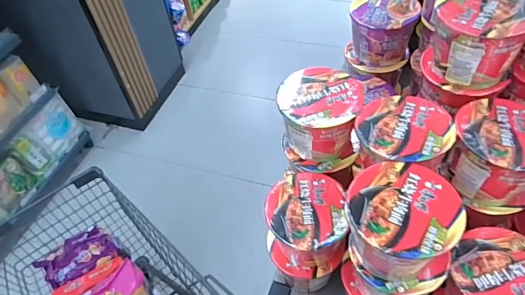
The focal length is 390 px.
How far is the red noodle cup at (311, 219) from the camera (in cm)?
63.3
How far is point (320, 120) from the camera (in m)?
0.58
